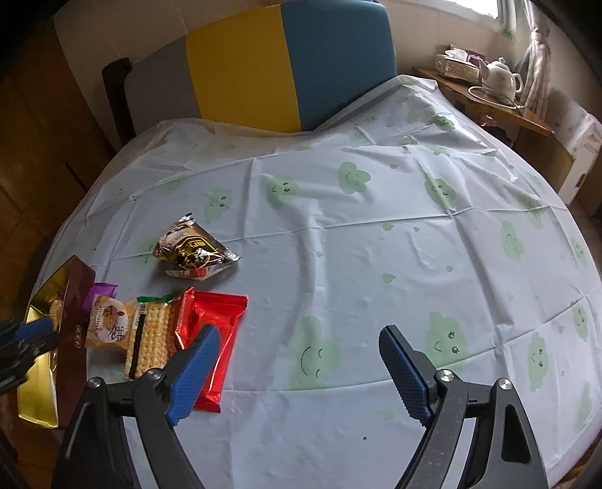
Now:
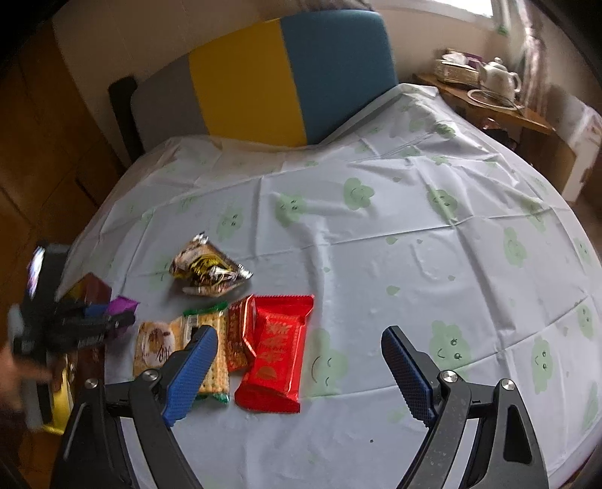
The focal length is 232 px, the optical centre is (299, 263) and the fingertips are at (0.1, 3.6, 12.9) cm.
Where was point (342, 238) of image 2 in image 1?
[336, 222]
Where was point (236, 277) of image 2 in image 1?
[222, 260]
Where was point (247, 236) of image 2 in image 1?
[236, 218]
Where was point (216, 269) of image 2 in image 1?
[201, 251]
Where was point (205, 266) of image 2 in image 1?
[191, 247]
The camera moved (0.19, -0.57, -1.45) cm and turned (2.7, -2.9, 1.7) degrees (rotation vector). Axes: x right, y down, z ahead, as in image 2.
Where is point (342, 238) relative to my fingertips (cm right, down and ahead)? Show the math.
Match in image 1: (336, 222)
Lens distortion: small
With the camera's turn undone = (336, 222) rotated by (-2.7, 2.9, -1.7) degrees = (347, 232)
Disparity in y = 232 - 238 = -6 px, too small to triangulate
Estimated depth ≈ 26.7 cm
Right of the camera ≈ 5.1 cm
Down from the camera ≈ -2.9 cm
From the fingertips = (right, down, depth) - fingertips = (5.1, -2.9, 26.7) - (0.1, 3.6, 12.9) = (5.0, -6.5, 13.8) cm
Would closing now pinch that exact spot? no
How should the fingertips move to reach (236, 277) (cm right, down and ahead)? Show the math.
Match in image 1: (222, 260)
Lens distortion: small
With the camera's turn undone = (222, 260) rotated by (-2.7, 2.9, -1.7) degrees = (235, 273)
Disparity in y = 273 - 277 = -4 px, too small to triangulate
Estimated depth ≈ 25.1 cm
Right of the camera ≈ -7.0 cm
Down from the camera ≈ 1.6 cm
From the fingertips = (right, down, depth) - fingertips = (-7.0, 1.6, 25.1) - (0.1, 3.6, 12.9) = (-7.1, -2.0, 12.2) cm
Would closing now pinch that exact spot? no
